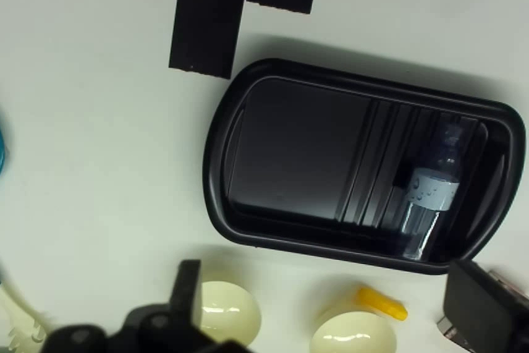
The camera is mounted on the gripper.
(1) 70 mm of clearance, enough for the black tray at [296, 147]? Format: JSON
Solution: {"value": false}
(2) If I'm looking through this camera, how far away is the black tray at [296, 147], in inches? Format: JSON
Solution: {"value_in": 14.6}
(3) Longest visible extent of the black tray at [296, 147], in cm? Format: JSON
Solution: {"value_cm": 24.6}
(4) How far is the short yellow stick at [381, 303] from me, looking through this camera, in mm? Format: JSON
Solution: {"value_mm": 433}
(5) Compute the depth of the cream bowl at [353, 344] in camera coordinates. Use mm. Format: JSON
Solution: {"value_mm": 434}
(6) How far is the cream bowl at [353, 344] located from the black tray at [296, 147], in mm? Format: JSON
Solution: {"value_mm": 200}
